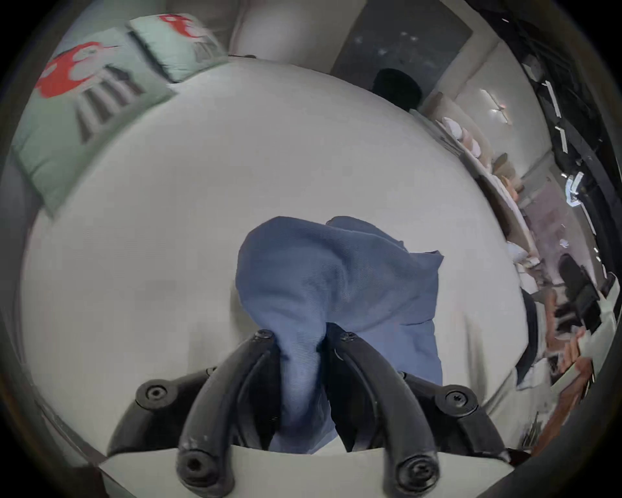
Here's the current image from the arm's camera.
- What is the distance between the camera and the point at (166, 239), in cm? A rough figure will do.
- About 16 cm.
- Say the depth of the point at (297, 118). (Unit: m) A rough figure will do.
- The depth is 0.33 m.
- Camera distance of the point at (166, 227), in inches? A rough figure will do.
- Maybe 6 in.
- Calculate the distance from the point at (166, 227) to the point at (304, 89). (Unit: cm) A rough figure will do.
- About 60 cm.
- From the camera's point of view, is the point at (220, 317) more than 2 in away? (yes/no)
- yes
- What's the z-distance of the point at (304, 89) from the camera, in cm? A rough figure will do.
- It's about 46 cm away.
